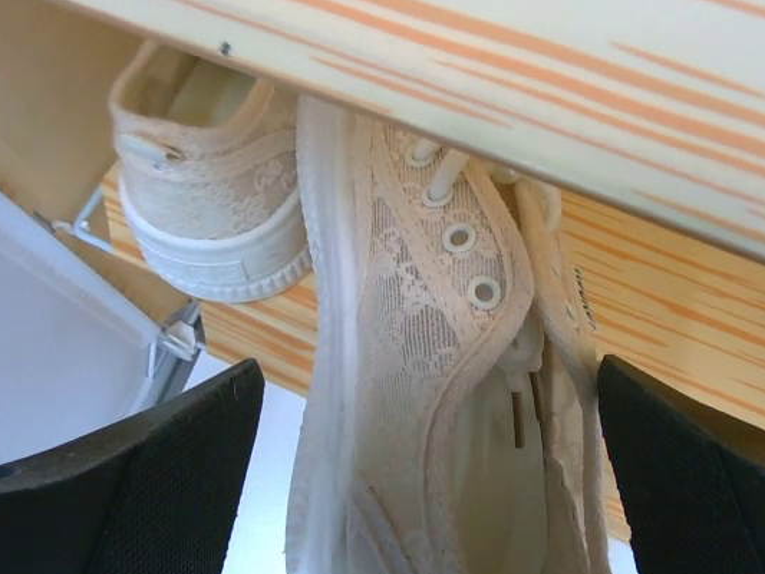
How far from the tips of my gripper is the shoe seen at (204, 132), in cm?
About 10.4 cm from the shoe seen at (204, 132).
